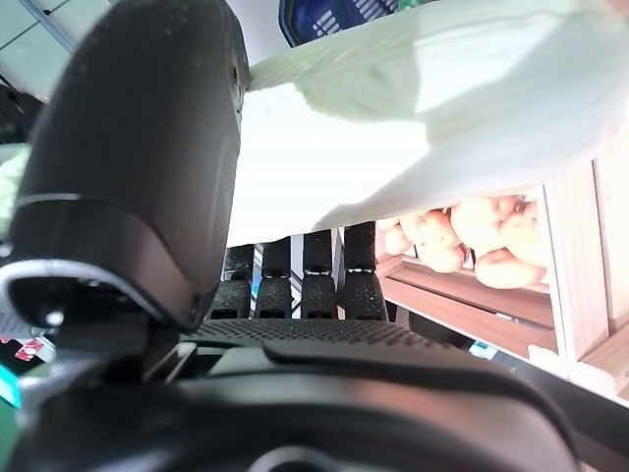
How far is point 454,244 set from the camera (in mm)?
507

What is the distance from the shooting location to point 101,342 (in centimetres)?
4.6

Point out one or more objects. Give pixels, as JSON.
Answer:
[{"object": "pale leaf", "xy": [394, 119]}]
